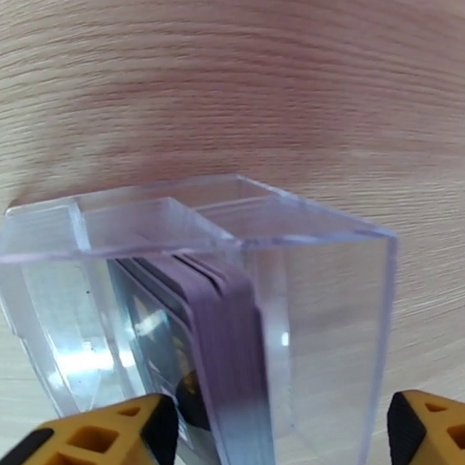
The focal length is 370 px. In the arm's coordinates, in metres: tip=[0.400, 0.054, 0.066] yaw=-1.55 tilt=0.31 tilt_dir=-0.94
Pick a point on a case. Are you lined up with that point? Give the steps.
Case: pixel (317, 264)
Spot straight below the gripper: (247, 313)
Error right in the image ≈ 0.028 m
Error up in the image ≈ 0.019 m
Image right, in the arm's axes = (cos(yaw), sin(yaw)) = (cos(-1.55), sin(-1.55)) = (0.021, -1.000)
Image up, in the arm's axes = (-sin(yaw), cos(yaw)) = (1.000, 0.021)
Move = error right × image right + error up × image up = 0.028 × (0.021, -1.000) + 0.019 × (1.000, 0.021) = (0.020, -0.028) m
Target = tip + move = (0.400, 0.054) + (0.020, -0.028) = (0.420, 0.026) m
Distance to move = √(0.020² + (-0.028)²) = 0.034 m
Lined up (within 0.02 m)? 0.034 ≥ 0.02, so no
